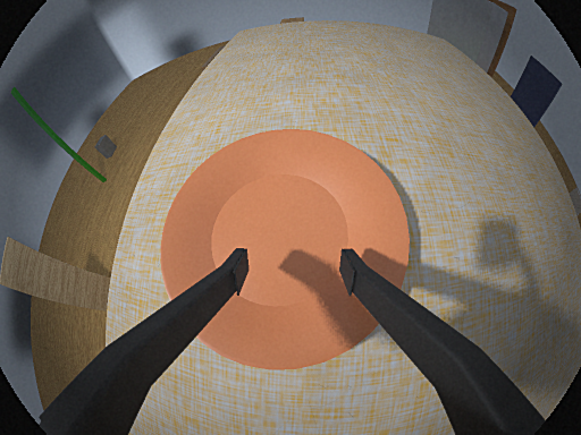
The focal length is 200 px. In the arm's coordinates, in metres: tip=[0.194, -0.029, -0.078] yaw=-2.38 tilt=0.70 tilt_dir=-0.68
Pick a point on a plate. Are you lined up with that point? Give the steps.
Plate: pixel (287, 242)
Spot straight below the gripper: (297, 267)
Error right in the picture ~ -0.006 m
Error up in the picture ~ 0.017 m
Picture right, in the arm's axes = (cos(yaw), sin(yaw)) = (cos(-2.38), sin(-2.38)) = (-0.724, -0.690)
Picture up, in the arm's axes = (-sin(yaw), cos(yaw)) = (0.690, -0.724)
Move = error right * picture right + error up * picture up = -0.006 * (-0.724, -0.690) + 0.017 * (0.690, -0.724) = (0.016, -0.008) m
New position = tip + move = (0.194, -0.029) + (0.016, -0.008) = (0.210, -0.037) m
Length of the move = sqrt(0.016**2 + (-0.008)**2) = 0.018 m
Lined up (within 0.02 m)? 0.018 < 0.02, so yes
